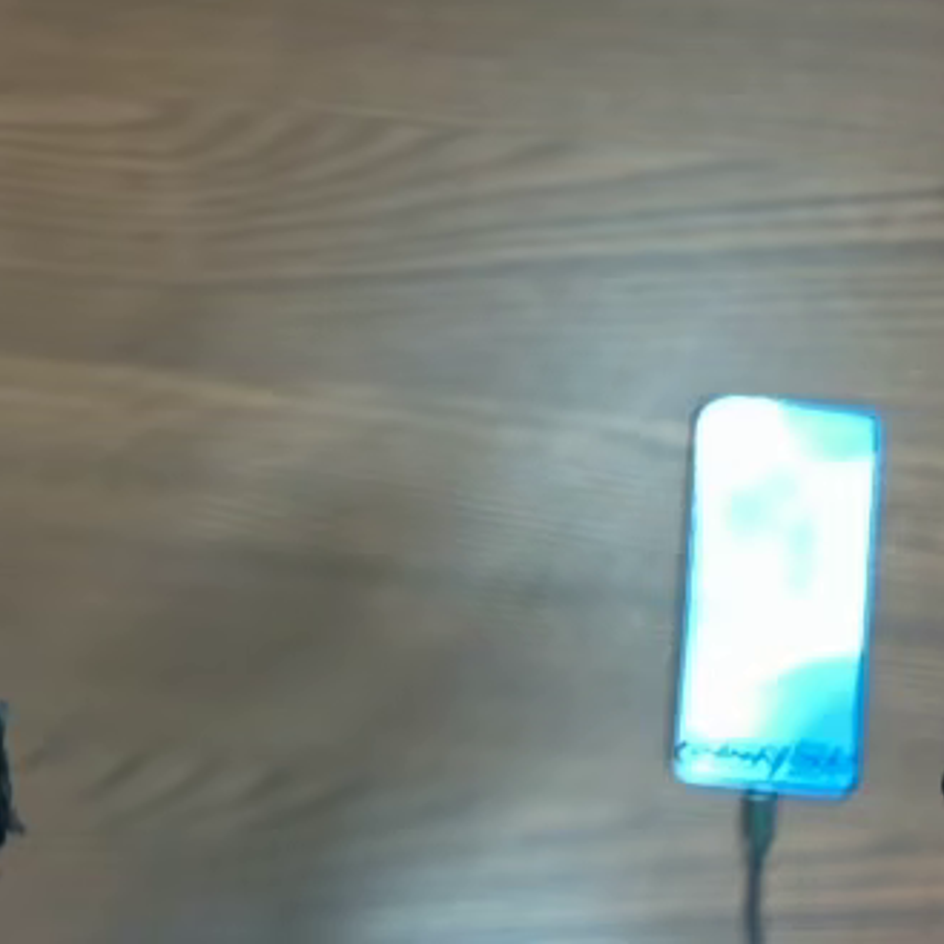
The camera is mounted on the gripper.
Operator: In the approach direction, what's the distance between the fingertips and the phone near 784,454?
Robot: ~0.278 m.
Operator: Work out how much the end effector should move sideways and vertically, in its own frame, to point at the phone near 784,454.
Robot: Right by 0.137 m; down by 0.111 m.
